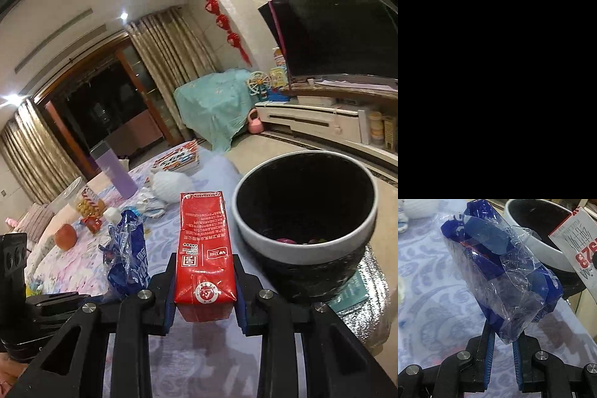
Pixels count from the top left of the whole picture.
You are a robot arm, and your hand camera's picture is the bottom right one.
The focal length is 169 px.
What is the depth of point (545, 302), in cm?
10.0
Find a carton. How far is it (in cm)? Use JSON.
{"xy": [589, 260], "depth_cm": 13.9}
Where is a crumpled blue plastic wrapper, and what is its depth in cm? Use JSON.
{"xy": [507, 276], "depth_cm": 9.6}
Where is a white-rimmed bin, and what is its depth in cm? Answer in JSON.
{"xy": [534, 240], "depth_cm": 22.8}
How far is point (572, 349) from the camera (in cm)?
17.3
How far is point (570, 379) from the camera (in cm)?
6.4
